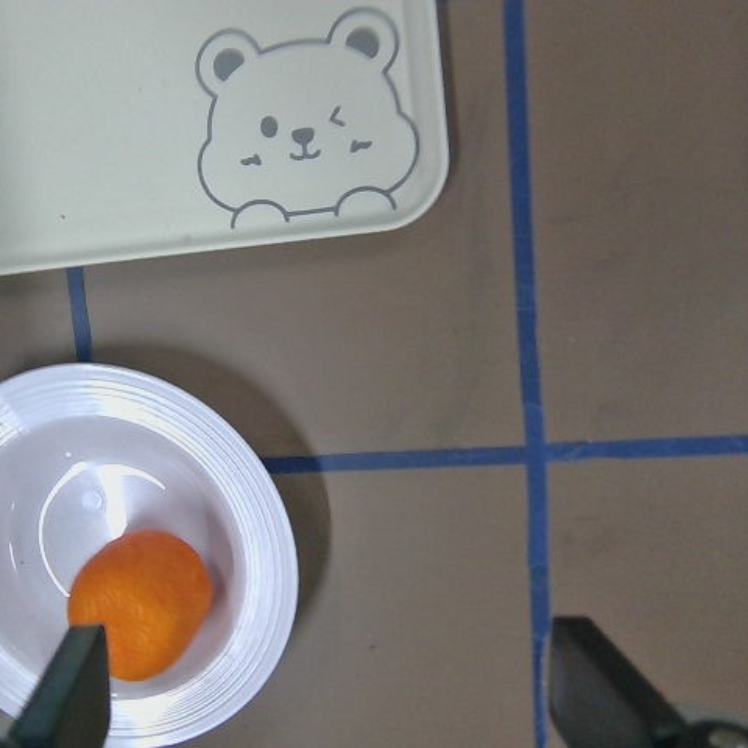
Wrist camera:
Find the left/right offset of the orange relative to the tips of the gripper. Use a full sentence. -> Relative to the jaws, the side-to-side position of the orange is 7.4 cm to the left.
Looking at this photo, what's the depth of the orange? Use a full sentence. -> The picture puts the orange at a depth of 35.0 cm.
